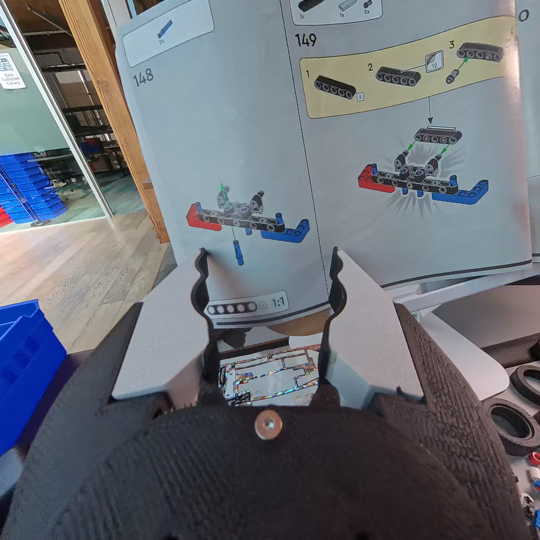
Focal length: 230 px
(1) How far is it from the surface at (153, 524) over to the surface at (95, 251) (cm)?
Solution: That's roughly 292.3 cm.
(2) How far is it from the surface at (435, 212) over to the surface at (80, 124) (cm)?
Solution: That's roughly 621.4 cm.
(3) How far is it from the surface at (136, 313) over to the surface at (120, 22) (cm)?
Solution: That's roughly 377.1 cm.
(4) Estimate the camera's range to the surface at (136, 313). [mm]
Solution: 84 mm, roughly.
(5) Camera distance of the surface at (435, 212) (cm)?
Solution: Roughly 14.9 cm.
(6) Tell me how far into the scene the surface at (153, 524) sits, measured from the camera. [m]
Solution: The surface at (153, 524) sits about 0.038 m away.
